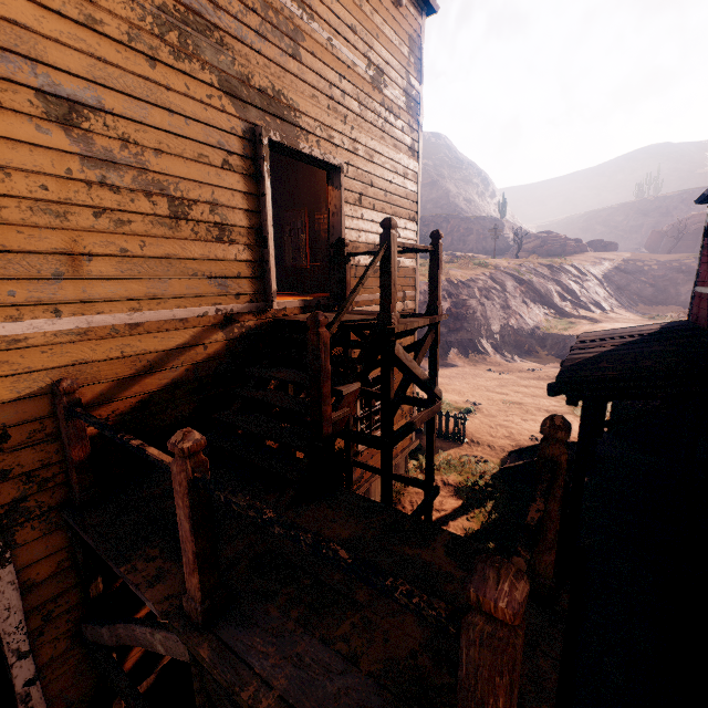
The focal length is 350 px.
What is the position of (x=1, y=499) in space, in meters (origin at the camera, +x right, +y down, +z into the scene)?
(-2.95, 1.22, 2.97)

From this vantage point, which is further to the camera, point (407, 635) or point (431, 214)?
point (431, 214)

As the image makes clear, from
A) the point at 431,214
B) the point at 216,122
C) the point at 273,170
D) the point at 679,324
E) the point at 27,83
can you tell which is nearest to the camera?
the point at 27,83

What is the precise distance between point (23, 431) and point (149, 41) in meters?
3.87

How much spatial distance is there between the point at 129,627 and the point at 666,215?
277ft

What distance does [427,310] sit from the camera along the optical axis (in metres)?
5.16

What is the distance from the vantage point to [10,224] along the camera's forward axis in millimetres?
2832

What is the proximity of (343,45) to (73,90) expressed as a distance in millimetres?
4425

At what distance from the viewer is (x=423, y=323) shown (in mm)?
4531

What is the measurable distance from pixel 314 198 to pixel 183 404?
7.86 m

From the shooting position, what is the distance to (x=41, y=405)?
312cm

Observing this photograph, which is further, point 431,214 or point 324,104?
point 431,214

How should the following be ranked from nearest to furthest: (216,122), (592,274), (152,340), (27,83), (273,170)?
(27,83)
(152,340)
(216,122)
(273,170)
(592,274)

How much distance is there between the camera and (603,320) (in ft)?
85.7

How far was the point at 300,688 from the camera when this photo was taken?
1.76 meters

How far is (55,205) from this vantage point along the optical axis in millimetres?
3055

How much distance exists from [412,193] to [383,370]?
567 cm

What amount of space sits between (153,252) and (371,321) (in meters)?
2.53

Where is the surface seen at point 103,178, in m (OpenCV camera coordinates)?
(-2.33, -1.63, 3.30)

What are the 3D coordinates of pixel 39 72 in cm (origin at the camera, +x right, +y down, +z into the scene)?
(-256, -229, 288)

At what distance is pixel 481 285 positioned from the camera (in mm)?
27203

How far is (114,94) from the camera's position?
331 cm
